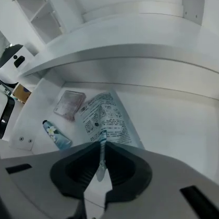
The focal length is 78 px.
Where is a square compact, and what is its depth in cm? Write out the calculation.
Pixel: (69, 104)
Edges: (63, 117), (76, 92)
Size in pixels = √((76 - 63)² + (117 - 92)²) = 28 px
True size ≈ 8.2 cm
Depth = focal length × true size / size in pixels = 78 × 8.2 / 28 = 22.8 cm
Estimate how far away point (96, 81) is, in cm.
23.5
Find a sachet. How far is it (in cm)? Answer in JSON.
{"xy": [106, 117], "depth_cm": 13.2}
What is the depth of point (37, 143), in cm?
19.3
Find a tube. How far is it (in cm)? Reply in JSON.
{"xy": [55, 135], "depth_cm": 17.3}
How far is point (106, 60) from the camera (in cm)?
16.2
